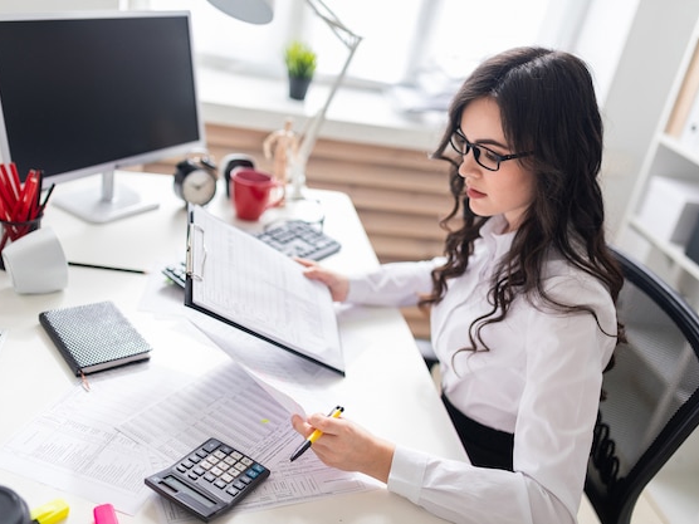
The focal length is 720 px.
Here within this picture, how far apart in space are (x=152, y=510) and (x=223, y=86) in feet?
5.34

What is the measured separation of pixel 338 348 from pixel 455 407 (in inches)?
9.4

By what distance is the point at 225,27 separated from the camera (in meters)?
2.27

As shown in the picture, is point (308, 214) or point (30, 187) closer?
point (30, 187)

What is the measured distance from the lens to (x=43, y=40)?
1.31 meters

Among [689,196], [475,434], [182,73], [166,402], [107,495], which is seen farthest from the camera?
[689,196]

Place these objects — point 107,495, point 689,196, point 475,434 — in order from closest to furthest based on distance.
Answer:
point 107,495 < point 475,434 < point 689,196

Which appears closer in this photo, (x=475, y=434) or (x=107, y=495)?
(x=107, y=495)

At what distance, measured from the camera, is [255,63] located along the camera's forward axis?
237 centimetres

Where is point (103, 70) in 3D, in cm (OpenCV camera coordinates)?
(-49, -38, 143)

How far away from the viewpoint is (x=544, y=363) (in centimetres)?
101

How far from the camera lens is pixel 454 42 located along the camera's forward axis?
243 cm

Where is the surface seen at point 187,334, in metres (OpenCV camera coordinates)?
(-0.27, 0.12, 1.21)

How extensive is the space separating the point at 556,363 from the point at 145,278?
0.77 m

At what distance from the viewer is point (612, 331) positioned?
1064mm

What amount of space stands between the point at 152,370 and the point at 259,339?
180 millimetres

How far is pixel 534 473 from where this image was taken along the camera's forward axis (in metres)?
0.97

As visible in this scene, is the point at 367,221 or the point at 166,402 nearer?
the point at 166,402

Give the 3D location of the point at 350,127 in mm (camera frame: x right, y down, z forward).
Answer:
(2, -414, 2205)

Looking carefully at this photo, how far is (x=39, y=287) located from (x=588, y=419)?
91 centimetres

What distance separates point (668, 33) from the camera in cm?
224

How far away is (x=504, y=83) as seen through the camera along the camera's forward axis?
3.53ft

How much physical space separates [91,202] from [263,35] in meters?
1.00
